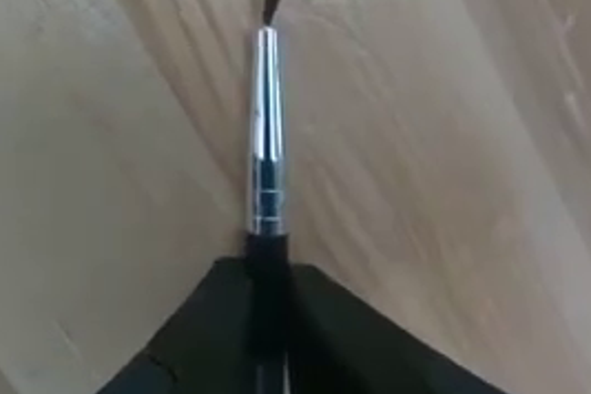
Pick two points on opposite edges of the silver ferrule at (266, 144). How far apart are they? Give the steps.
Actual size ≈ 2.4 cm
Opposite edges: (266, 27), (266, 235)
Size in pixels = 235 − 27 = 208 px
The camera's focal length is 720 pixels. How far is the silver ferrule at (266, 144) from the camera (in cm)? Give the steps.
Distance from the camera = focal length × actual size / size in pixels = 720 × 2.4 / 208 = 8.3 cm
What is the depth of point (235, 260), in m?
0.088
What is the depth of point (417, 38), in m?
0.085
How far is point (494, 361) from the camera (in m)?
0.094
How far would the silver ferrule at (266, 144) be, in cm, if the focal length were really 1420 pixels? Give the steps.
Distance from the camera = focal length × actual size / size in pixels = 1420 × 2.4 / 208 = 16.4 cm
